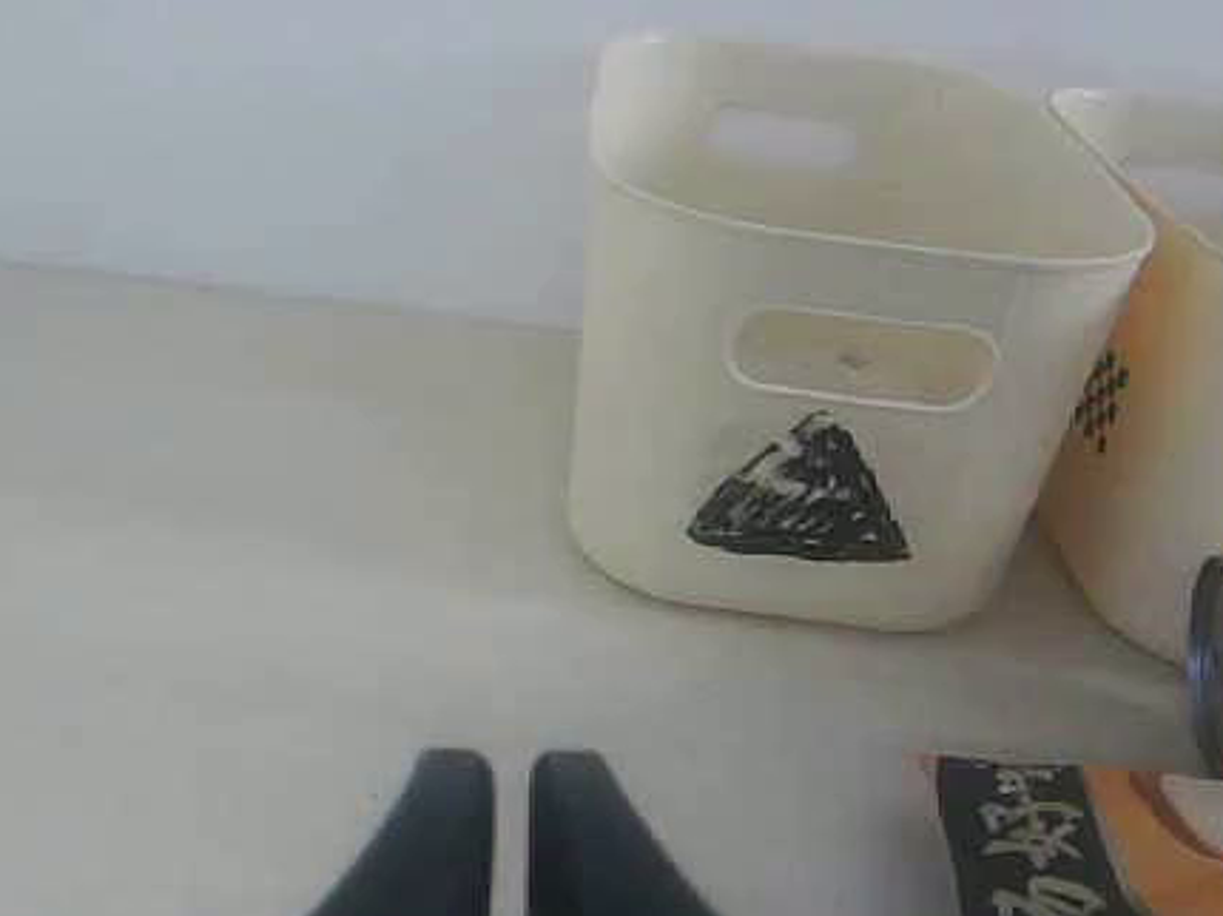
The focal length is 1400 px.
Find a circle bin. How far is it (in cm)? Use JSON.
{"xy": [863, 263], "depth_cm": 39.5}
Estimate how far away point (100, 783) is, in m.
0.38
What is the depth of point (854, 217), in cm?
63.3
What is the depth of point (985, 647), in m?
0.48
